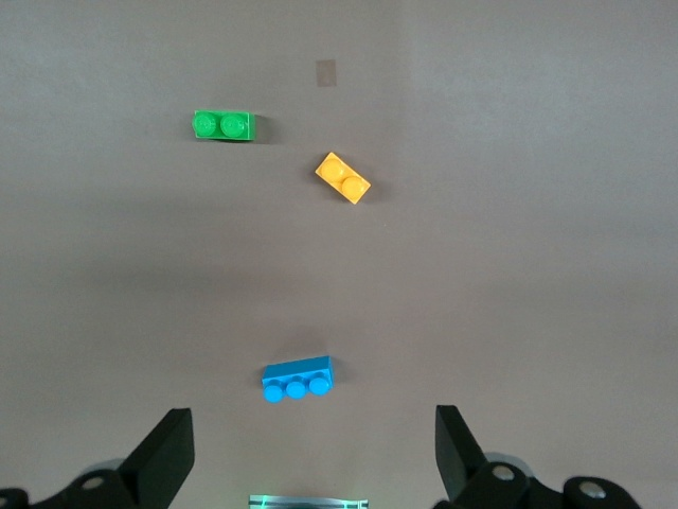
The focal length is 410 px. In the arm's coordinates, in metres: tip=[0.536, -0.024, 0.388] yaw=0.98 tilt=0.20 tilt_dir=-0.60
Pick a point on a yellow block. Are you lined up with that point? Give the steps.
Yellow block: at (333, 170)
Where the gripper would land: (334, 221)
Offset right in the picture ≈ 0.001 m
Offset up in the picture ≈ 0.070 m
Picture right, in the arm's axes = (cos(yaw), sin(yaw)) = (cos(0.98), sin(0.98)) = (0.557, 0.830)
Picture up, in the arm's axes = (-sin(yaw), cos(yaw)) = (-0.830, 0.557)
Move = offset right × picture right + offset up × picture up = 0.001 × (0.557, 0.830) + 0.070 × (-0.830, 0.557) = (-0.058, 0.040) m
Target = tip + move = (0.536, -0.024) + (-0.058, 0.040) = (0.478, 0.016) m
Distance to move = √((-0.058)² + 0.040²) = 0.070 m
Lined up (within 0.02 m)? 0.070 ≥ 0.02, so no
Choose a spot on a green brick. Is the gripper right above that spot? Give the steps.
Green brick: at (210, 124)
Where the gripper would land: (334, 221)
Offset right in the picture ≈ -0.136 m
Offset up in the picture ≈ 0.124 m
Picture right, in the arm's axes = (cos(yaw), sin(yaw)) = (cos(0.98), sin(0.98)) = (0.557, 0.830)
Picture up, in the arm's axes = (-sin(yaw), cos(yaw)) = (-0.830, 0.557)
Move = offset right × picture right + offset up × picture up = -0.136 × (0.557, 0.830) + 0.124 × (-0.830, 0.557) = (-0.179, -0.044) m
Target = tip + move = (0.536, -0.024) + (-0.179, -0.044) = (0.357, -0.068) m
Distance to move = √((-0.179)² + (-0.044)²) = 0.184 m
Lined up (within 0.02 m)? 0.184 ≥ 0.02, so no
